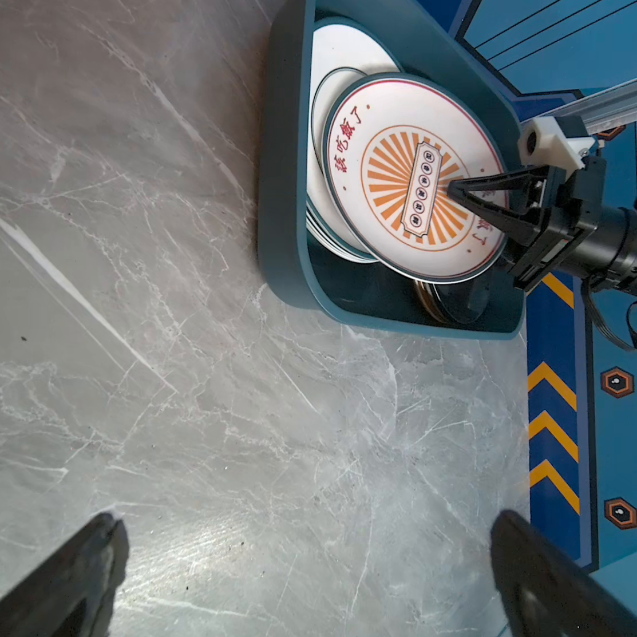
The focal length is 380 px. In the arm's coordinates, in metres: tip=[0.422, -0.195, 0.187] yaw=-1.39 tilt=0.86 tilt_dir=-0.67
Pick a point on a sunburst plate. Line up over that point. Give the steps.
Sunburst plate: at (402, 175)
Spot straight below the gripper: (106, 425)
Gap right in the picture ≈ 0.235 m
Gap up in the picture ≈ 0.188 m
Picture right, in the arm's axes = (cos(yaw), sin(yaw)) = (cos(-1.39), sin(-1.39)) = (0.180, -0.984)
Picture up, in the arm's axes = (-sin(yaw), cos(yaw)) = (0.984, 0.180)
Move = gap right * picture right + gap up * picture up = 0.235 * (0.180, -0.984) + 0.188 * (0.984, 0.180) = (0.227, -0.197) m
New position = tip + move = (0.422, -0.195) + (0.227, -0.197) = (0.649, -0.392) m
Distance to move = sqrt(0.227^2 + (-0.197)^2) = 0.301 m
Lined up to begin with (within 0.02 m)? 0.301 >= 0.02, so no
